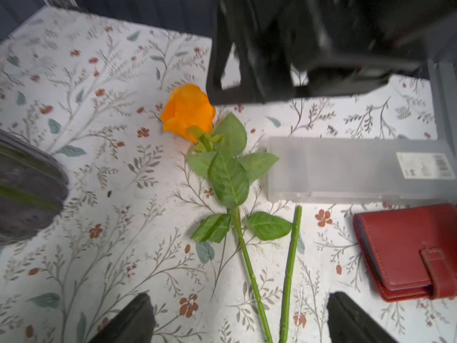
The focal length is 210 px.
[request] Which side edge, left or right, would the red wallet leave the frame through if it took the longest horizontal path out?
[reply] left
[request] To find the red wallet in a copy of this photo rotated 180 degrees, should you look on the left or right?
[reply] left
